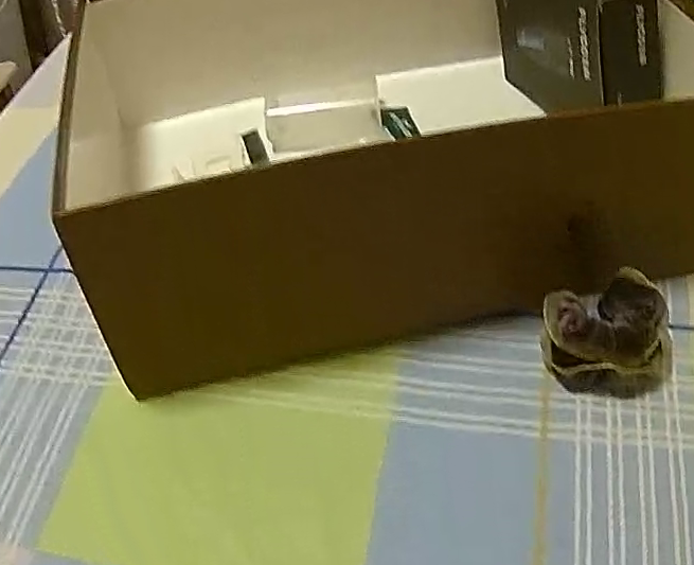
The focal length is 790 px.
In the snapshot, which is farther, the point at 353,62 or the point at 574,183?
the point at 353,62

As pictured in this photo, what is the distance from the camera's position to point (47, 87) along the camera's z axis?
1.997 feet

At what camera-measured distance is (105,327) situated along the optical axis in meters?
0.339

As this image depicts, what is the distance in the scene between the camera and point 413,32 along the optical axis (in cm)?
54.0

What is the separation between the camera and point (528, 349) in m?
0.383

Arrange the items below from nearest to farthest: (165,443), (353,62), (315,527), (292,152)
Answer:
(315,527)
(165,443)
(292,152)
(353,62)

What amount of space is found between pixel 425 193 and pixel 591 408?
0.128 metres

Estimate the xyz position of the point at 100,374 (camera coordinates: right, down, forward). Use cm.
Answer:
(-12.7, 4.5, 39.2)

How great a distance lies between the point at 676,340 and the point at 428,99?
24.8 cm

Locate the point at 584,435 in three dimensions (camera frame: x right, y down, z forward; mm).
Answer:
(108, 68, 344)

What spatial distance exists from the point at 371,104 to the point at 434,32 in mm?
75

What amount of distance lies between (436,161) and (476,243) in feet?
0.175

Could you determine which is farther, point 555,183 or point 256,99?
point 256,99

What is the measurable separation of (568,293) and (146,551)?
0.226 meters

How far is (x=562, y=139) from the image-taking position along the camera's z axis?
321 millimetres

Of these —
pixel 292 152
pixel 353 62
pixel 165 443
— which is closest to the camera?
pixel 165 443

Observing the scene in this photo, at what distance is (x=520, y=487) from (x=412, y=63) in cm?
33.9

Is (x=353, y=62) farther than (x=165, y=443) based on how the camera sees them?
Yes

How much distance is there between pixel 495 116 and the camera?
519 mm

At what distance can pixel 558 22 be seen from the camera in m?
0.455

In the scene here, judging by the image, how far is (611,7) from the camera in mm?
411

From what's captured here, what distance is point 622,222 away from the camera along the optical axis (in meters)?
0.365

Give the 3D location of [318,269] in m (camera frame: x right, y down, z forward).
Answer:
(-0.012, -0.006, 0.345)
